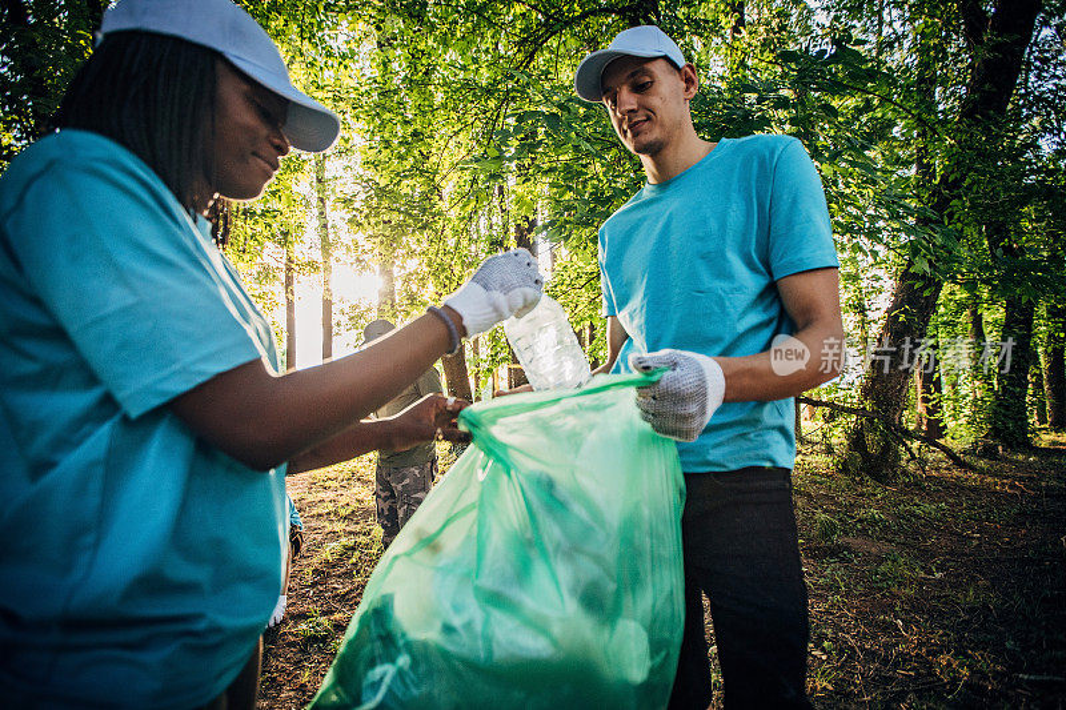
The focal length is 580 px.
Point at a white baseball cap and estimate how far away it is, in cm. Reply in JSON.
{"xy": [624, 48], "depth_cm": 122.7}
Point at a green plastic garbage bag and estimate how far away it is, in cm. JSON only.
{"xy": [531, 569], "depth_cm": 84.4}
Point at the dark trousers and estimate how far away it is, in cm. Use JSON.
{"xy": [744, 590], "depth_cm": 98.9}
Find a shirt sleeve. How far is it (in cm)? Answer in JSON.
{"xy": [128, 281], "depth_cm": 63.0}
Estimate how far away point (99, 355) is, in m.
0.634
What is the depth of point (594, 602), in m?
0.839
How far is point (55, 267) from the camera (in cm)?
62.9
